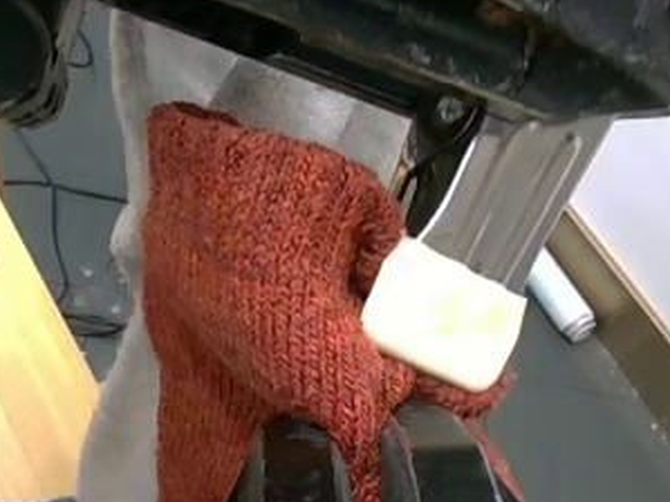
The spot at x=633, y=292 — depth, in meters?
1.172 m, roughly.
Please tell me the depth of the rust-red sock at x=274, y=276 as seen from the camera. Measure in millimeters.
Approximately 91 mm.
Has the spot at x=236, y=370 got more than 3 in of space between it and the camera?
Yep.
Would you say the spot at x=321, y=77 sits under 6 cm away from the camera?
Nope.
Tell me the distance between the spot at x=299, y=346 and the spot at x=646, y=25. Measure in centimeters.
They're about 4.5 cm apart.
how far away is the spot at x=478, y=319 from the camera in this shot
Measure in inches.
3.9 in.
